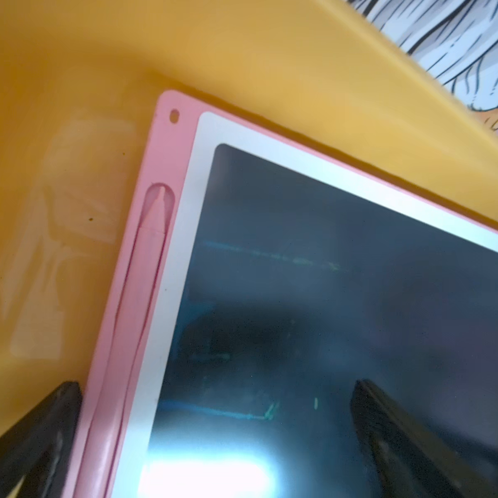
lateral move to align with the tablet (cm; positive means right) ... 3.1
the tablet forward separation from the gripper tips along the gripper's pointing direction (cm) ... 3.2
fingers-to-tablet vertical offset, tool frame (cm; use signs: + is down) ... -2.3
